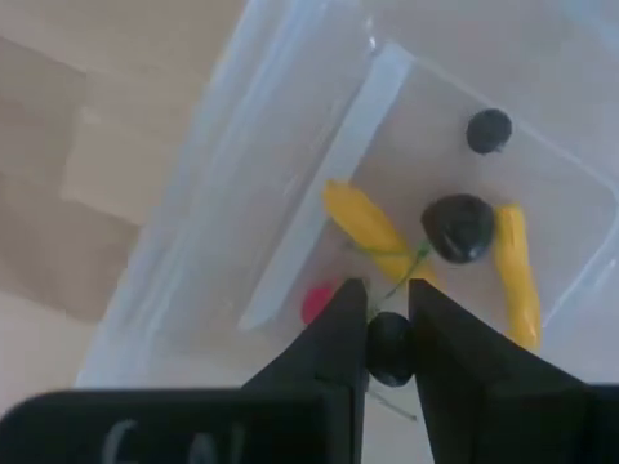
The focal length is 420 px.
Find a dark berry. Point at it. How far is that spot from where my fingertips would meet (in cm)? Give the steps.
Where the fingertips would meet: pixel (394, 301), depth ≈ 10.9 cm
Dark berry: pixel (391, 348), depth ≈ 9.5 cm
Forward = object depth - fingertip depth = 9.5 - 10.9 = -1.4 cm
Right of the fingertips ≈ -0.2 cm
Down from the fingertips ≈ 0.8 cm
Total distance = √(forward² + right² + down²) = √((-1.4)² + (-0.2)² + 0.8²) = 1.6 cm
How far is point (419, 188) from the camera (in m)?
0.16
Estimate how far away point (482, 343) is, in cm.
6.8
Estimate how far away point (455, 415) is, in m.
0.07
